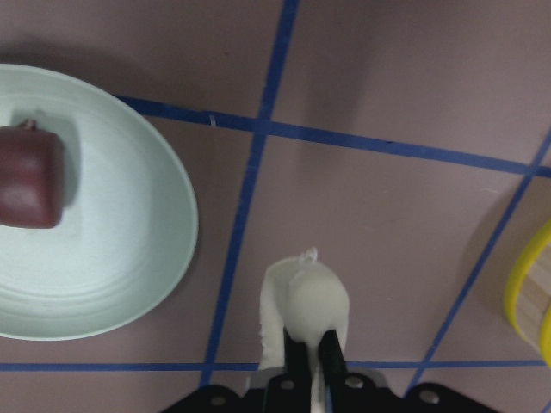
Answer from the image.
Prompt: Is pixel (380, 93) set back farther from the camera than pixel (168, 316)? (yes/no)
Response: No

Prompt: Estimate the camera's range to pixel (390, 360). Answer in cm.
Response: 43.2

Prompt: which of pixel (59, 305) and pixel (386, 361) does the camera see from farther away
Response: pixel (386, 361)

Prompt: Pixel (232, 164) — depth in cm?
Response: 28.7

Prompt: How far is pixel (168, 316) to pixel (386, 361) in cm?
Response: 24.1

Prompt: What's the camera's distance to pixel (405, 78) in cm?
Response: 28.2

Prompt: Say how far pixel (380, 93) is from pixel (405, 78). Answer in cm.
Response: 1.9

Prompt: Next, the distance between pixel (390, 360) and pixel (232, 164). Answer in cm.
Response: 29.1

